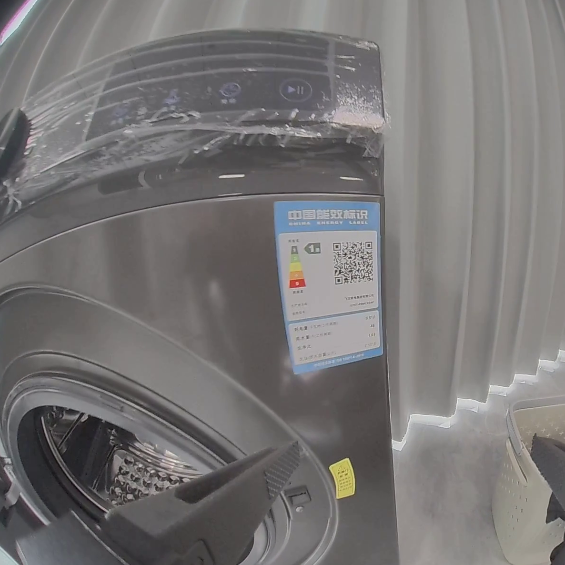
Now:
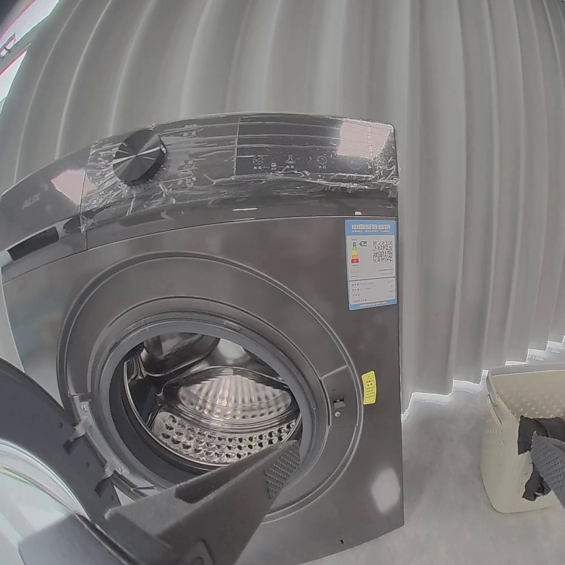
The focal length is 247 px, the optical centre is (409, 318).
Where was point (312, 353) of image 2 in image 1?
[243, 440]
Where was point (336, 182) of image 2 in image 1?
[254, 125]
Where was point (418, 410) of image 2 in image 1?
[416, 436]
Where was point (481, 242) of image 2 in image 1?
[491, 243]
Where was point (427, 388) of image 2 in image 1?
[427, 409]
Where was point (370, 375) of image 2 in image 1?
[344, 463]
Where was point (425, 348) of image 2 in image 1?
[425, 367]
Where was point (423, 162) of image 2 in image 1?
[424, 147]
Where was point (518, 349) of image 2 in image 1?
[528, 362]
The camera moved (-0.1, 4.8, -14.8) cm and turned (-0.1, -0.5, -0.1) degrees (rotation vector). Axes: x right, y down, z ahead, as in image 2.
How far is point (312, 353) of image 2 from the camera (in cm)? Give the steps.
Match in image 1: (243, 440)
Lens distortion: too large to triangulate
Estimated depth ≈ 30.4 cm
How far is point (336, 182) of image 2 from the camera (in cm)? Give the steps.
Match in image 1: (254, 125)
Lens distortion: too large to triangulate
Estimated depth ≈ 24.3 cm
